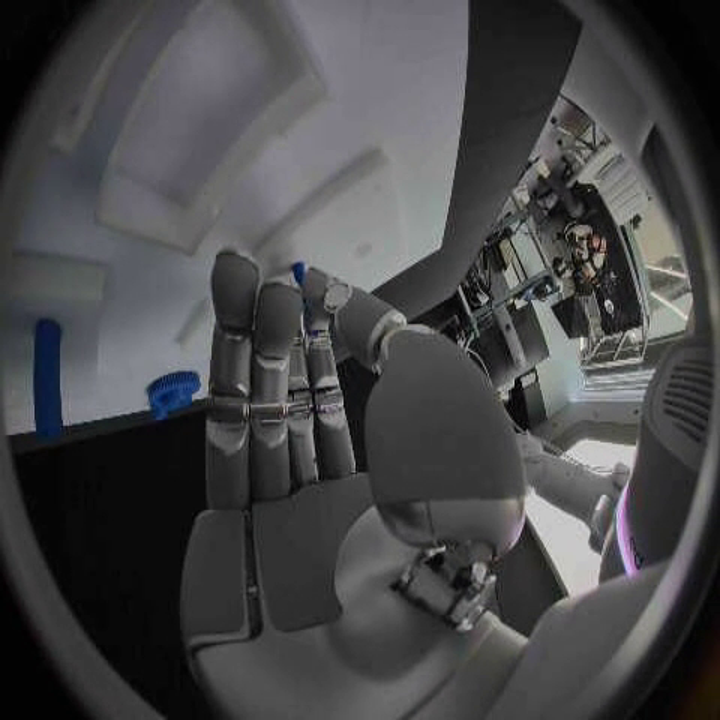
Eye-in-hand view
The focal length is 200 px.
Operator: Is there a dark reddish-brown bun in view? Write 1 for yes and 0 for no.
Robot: 0
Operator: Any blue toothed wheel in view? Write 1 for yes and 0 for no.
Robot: 1
